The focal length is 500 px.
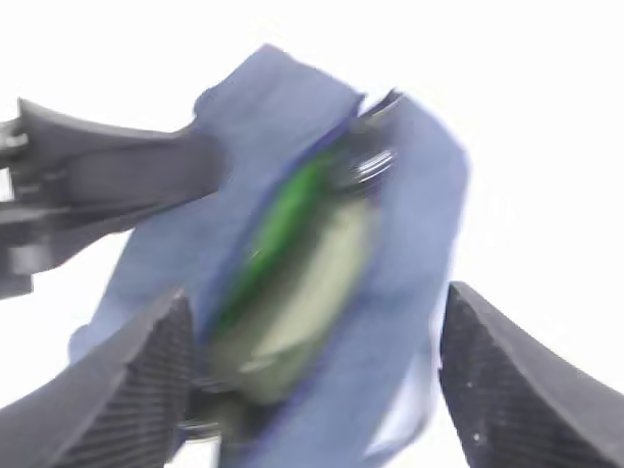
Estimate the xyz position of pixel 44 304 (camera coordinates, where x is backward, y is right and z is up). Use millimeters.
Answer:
(-512, -268, -70)

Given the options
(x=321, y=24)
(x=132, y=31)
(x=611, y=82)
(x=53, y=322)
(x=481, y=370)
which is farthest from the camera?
(x=53, y=322)

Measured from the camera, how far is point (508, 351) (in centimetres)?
8.7

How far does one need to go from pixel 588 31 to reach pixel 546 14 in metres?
0.026

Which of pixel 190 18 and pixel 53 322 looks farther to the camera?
pixel 53 322

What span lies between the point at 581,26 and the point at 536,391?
0.917 ft

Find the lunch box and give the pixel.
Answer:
(311, 288)

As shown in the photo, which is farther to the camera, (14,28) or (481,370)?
(14,28)

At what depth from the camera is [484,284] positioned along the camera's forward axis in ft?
1.074

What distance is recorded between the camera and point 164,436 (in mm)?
103

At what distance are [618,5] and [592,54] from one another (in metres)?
0.028

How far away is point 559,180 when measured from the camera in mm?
301

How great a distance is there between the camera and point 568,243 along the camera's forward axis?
0.304 meters

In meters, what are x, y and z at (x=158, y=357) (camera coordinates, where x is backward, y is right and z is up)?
(-0.098, -0.029, -0.024)

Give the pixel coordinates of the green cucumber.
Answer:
(286, 217)

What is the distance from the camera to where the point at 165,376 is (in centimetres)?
10.2

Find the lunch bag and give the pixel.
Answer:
(418, 243)

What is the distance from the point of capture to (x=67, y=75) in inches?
18.09

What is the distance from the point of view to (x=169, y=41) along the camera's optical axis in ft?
1.336
